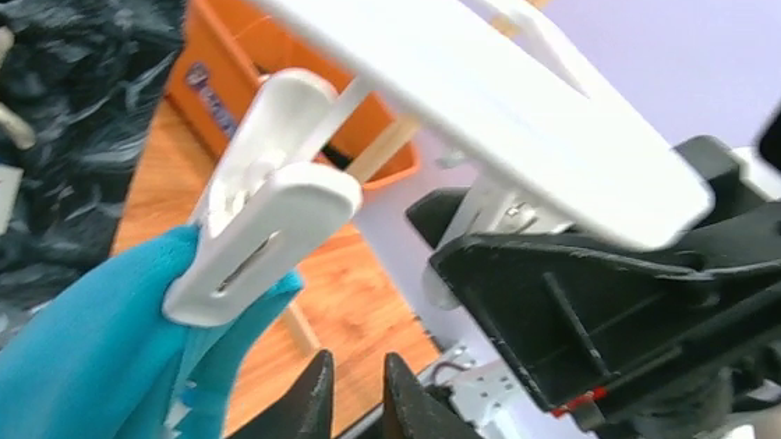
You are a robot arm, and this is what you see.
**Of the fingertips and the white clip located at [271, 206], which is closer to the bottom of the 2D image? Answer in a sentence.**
The fingertips are nearer the bottom of the 2D image than the white clip located at [271, 206].

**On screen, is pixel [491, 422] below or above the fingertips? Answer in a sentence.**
Pixel [491, 422] appears below the fingertips in the shot.

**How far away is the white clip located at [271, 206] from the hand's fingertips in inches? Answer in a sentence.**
Measured at the fingertips, my distance to the white clip located at [271, 206] is 2.9 inches.

